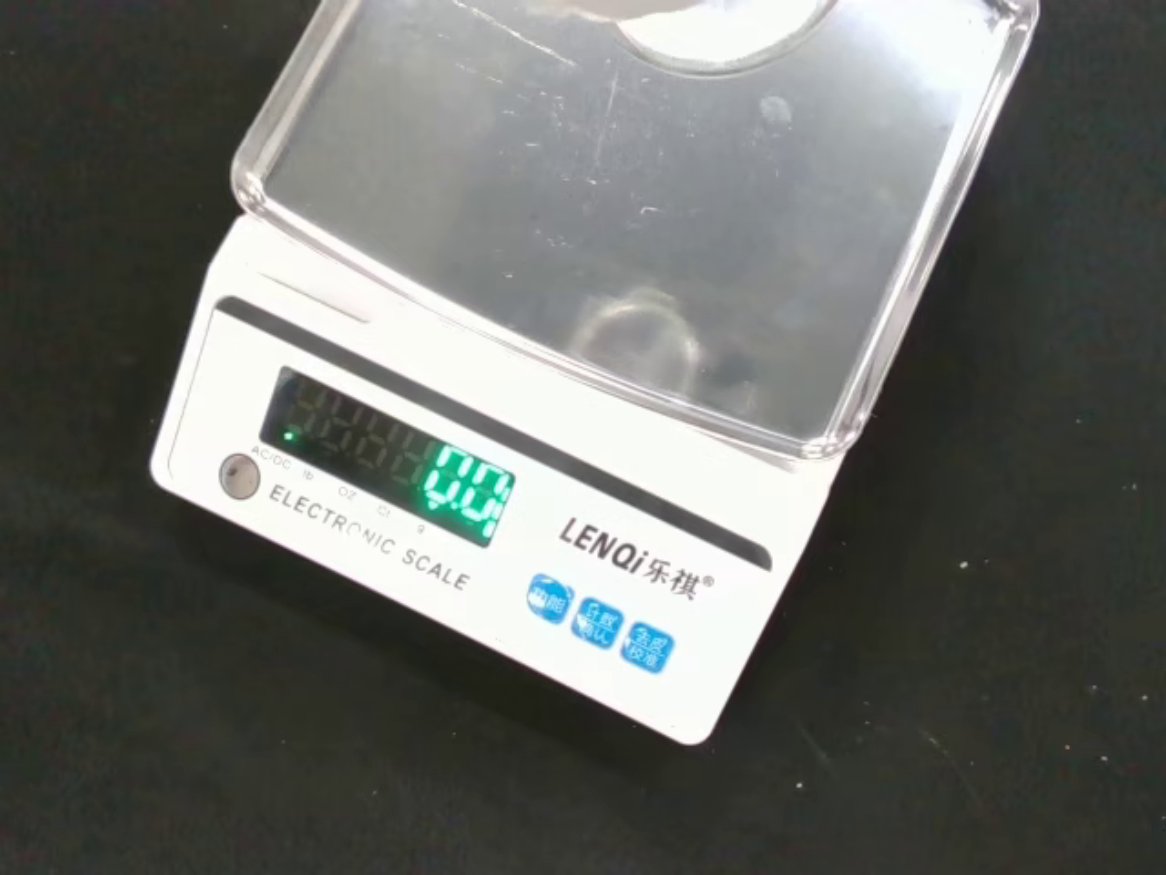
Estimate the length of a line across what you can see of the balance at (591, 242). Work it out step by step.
Actual size ~ 18.6 cm
Endpoints: (275, 89), (880, 382)
Size in pixels = sqrt((880 - 275)**2 + (382 - 89)**2) = 672 px
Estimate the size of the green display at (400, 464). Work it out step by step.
Actual size ~ 7.6 cm
Endpoints: (271, 403), (501, 512)
Size in pixels = sqrt((501 - 271)**2 + (512 - 403)**2) = 255 px
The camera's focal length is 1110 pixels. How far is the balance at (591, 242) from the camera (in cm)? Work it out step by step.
Distance from the camera = focal length * actual size / size in pixels = 1110 * 18.6 / 672 = 30.7 cm
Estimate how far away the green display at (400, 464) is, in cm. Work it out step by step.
Distance from the camera = focal length * actual size / size in pixels = 1110 * 7.6 / 255 = 33.1 cm
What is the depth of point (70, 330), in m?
0.38
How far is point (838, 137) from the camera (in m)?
0.32
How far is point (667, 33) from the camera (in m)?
0.33
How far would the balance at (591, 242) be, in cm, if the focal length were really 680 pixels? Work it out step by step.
Distance from the camera = focal length * actual size / size in pixels = 680 * 18.6 / 672 = 18.8 cm
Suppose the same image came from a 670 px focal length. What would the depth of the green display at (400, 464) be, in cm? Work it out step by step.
Distance from the camera = focal length * actual size / size in pixels = 670 * 7.6 / 255 = 20.0 cm
